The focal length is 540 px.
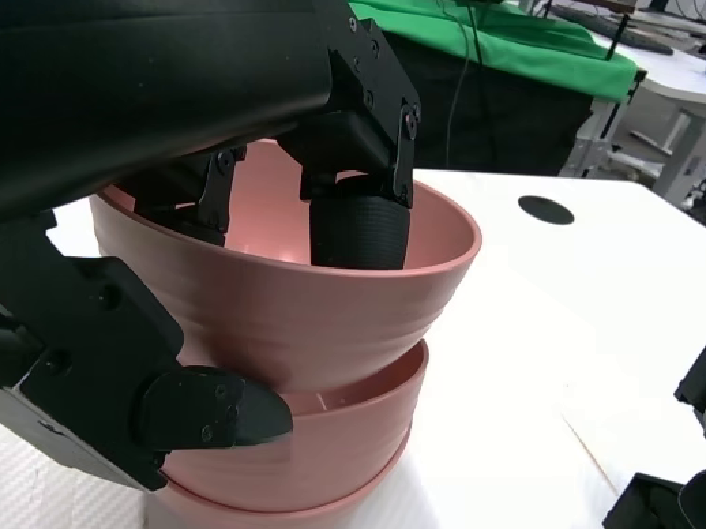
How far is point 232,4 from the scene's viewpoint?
0.07 meters

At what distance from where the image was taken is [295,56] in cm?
8.1

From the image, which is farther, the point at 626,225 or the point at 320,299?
the point at 626,225

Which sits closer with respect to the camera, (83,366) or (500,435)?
(83,366)

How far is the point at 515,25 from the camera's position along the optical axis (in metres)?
0.93

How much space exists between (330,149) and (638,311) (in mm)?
389

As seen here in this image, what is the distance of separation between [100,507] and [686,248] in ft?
1.85

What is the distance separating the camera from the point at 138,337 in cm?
9.1

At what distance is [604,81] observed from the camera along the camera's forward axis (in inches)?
36.12

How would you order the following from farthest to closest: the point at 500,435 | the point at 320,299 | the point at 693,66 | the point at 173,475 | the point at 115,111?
the point at 693,66 → the point at 500,435 → the point at 173,475 → the point at 320,299 → the point at 115,111

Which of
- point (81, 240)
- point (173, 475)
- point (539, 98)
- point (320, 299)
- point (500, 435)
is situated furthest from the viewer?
point (539, 98)

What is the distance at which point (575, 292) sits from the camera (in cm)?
43.6

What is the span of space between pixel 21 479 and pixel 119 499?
0.136 ft

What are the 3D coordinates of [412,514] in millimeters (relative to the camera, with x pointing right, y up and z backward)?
(26, -112, -245)

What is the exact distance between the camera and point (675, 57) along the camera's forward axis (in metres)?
1.39

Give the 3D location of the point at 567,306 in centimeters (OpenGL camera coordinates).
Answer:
(16.4, -3.2, -41.7)

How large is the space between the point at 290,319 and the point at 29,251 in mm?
54

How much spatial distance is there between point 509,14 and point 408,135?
95.0 cm

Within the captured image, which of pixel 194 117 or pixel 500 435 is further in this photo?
pixel 500 435

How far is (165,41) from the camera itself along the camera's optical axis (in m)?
0.06

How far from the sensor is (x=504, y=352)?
35.5cm

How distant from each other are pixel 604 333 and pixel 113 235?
362mm

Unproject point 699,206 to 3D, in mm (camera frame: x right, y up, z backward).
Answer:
(1619, 272, -2529)
